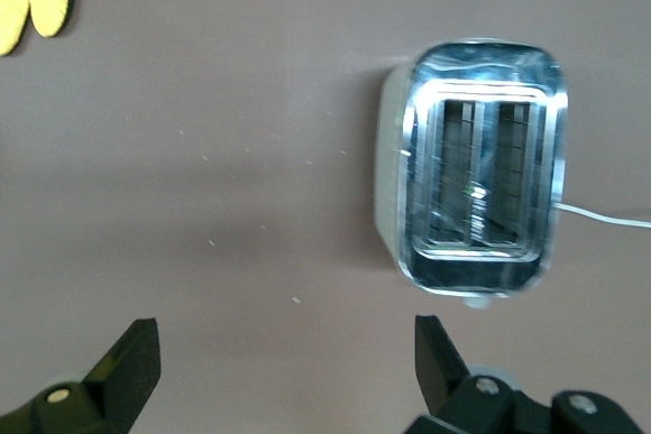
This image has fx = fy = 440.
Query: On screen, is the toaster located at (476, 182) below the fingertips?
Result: No.
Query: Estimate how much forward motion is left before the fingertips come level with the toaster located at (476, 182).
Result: 25 cm.
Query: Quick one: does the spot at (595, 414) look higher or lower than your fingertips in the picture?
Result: In the picture, the spot at (595, 414) appears lower than the fingertips.
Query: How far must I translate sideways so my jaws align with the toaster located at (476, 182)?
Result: I'd say 17 cm right.
